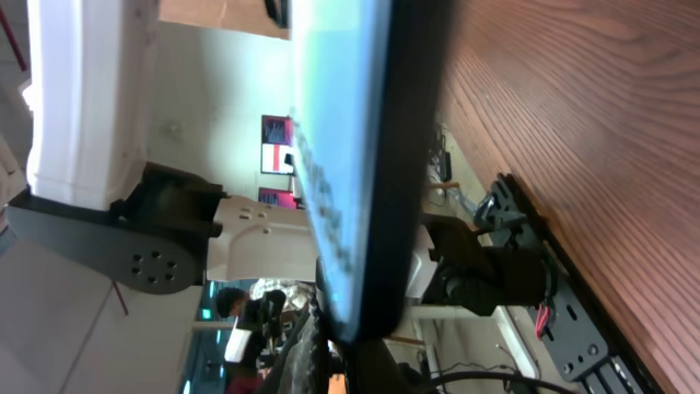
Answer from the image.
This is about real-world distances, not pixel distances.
Going straight from the spot at pixel [181, 82] to the spot at pixel [667, 26] covers 3.92 m.
The image puts the spot at pixel [443, 217] at a depth of 0.36 m.
From the camera's viewpoint, the farther of the spot at pixel [170, 289] and the spot at pixel [36, 282] is the spot at pixel [36, 282].
